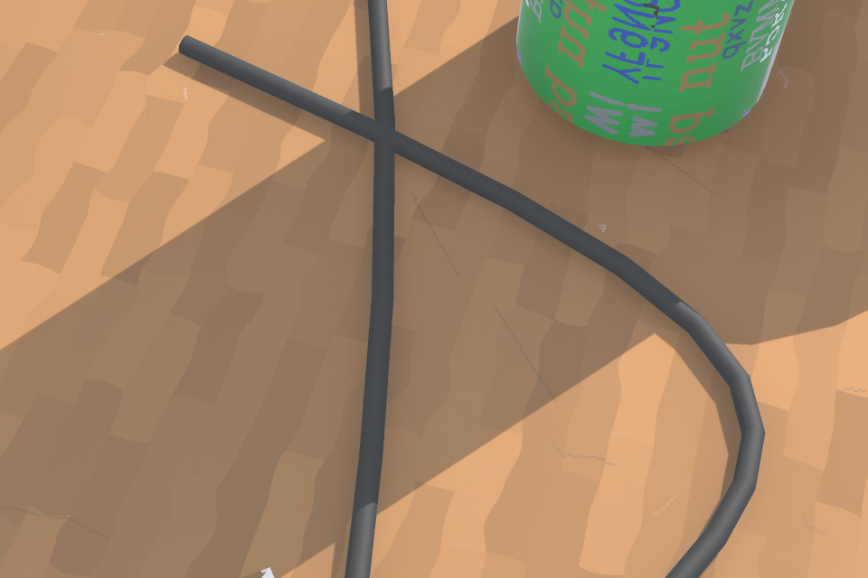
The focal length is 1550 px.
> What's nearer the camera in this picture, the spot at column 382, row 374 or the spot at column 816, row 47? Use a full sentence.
Looking at the spot at column 382, row 374 and the spot at column 816, row 47, what sits nearer the lens is the spot at column 382, row 374.
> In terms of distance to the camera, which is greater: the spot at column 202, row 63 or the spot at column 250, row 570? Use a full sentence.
Checking the spot at column 202, row 63 against the spot at column 250, row 570, the farther from the camera turns out to be the spot at column 202, row 63.
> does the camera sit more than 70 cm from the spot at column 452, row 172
no
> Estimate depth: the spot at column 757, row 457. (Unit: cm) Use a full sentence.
The z-distance from the camera to the spot at column 757, row 457 is 32.9 cm.
